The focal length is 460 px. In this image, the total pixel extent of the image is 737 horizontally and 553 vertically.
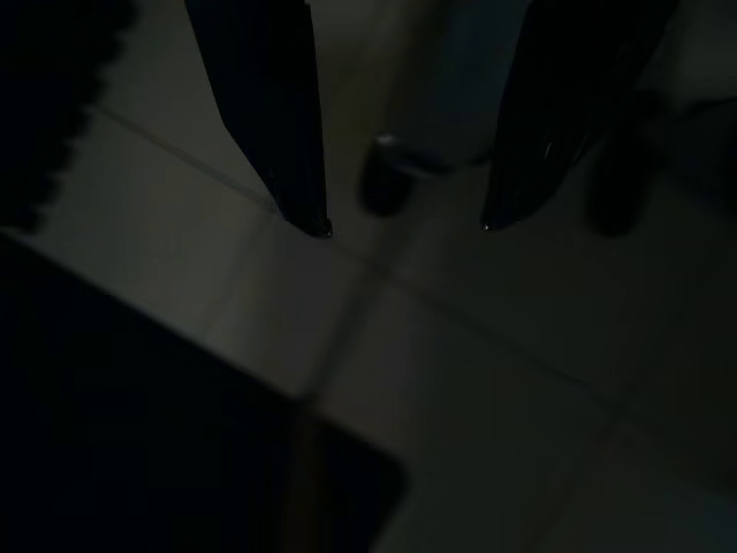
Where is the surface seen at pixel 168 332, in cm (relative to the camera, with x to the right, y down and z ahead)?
(-30.3, 7.2, 68.1)

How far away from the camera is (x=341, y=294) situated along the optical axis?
669mm

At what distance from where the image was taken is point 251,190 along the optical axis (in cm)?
66.2

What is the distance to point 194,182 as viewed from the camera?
661 mm

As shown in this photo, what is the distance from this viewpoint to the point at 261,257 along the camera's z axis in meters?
0.669

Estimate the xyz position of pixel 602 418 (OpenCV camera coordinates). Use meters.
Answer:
(0.354, 0.205, 0.689)

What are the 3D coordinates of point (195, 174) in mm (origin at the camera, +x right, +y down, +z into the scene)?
(-256, -160, 660)

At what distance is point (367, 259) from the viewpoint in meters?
0.663

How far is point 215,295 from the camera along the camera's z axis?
0.675 metres

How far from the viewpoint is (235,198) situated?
2.173 ft

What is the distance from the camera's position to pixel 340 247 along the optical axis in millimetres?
664

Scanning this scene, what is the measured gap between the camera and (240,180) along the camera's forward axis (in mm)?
661
